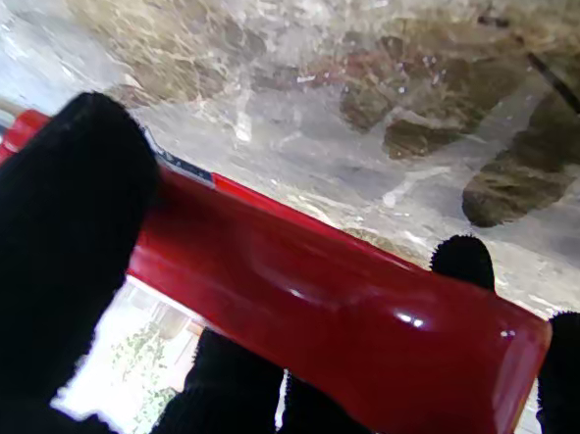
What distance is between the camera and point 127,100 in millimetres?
209

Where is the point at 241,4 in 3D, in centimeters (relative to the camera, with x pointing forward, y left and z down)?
(11.8, 1.1, -4.7)

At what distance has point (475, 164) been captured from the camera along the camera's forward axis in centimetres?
12.6

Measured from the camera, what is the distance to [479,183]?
133 mm

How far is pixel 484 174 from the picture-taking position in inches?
5.04

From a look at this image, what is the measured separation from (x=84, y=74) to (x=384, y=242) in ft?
0.436

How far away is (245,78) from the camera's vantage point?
0.146m

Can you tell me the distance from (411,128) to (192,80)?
0.236 ft

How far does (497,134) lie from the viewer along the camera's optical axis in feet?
0.368

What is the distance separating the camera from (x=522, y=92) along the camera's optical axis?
98 millimetres

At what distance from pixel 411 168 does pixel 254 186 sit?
0.090 metres

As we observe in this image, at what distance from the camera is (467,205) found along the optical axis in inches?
5.68

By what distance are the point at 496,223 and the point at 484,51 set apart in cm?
6.4

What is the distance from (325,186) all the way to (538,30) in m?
0.104

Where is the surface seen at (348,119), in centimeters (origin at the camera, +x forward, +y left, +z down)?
(13.7, -1.5, -2.5)

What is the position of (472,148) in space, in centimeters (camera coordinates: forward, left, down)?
(12.1, -4.1, -1.6)

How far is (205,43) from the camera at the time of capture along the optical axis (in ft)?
0.462

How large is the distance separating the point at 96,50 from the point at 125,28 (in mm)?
30
